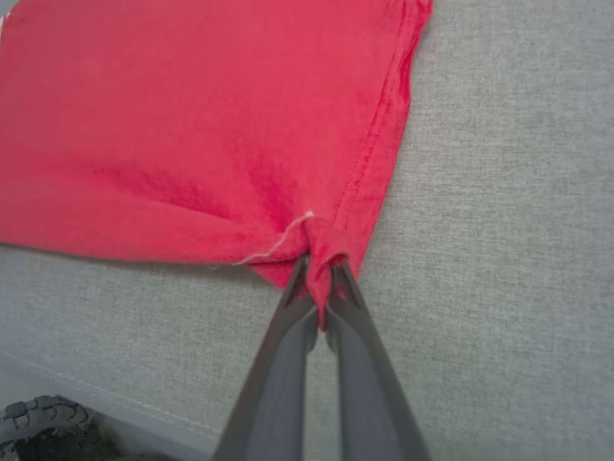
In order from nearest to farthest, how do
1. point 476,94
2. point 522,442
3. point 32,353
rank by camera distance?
point 522,442 → point 476,94 → point 32,353

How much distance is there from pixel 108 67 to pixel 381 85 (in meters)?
0.199

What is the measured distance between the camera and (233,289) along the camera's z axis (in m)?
0.157

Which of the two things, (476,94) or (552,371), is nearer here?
(552,371)

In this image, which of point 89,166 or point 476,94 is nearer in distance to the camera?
point 476,94

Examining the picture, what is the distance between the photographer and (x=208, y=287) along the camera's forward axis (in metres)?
0.161

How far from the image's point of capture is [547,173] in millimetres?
132

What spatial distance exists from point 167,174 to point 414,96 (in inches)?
5.48

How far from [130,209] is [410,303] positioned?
0.498 feet

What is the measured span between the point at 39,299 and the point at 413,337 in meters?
0.223

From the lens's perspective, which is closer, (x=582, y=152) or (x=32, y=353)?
(x=582, y=152)

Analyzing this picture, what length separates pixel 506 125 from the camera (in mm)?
143

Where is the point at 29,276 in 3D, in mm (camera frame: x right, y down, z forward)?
(-181, 30, 200)

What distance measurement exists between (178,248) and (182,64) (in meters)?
0.128

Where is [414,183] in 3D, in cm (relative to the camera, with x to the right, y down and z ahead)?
(5.1, -2.2, 14.6)

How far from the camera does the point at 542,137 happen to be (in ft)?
0.449

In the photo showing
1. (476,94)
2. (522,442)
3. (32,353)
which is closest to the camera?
(522,442)

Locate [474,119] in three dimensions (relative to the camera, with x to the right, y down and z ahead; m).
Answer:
(0.080, -0.053, 0.147)

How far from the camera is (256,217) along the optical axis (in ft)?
0.503

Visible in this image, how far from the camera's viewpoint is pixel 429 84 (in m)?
0.159

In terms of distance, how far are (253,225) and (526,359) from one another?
0.415 ft

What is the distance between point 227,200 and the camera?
161mm

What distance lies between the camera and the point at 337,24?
177mm
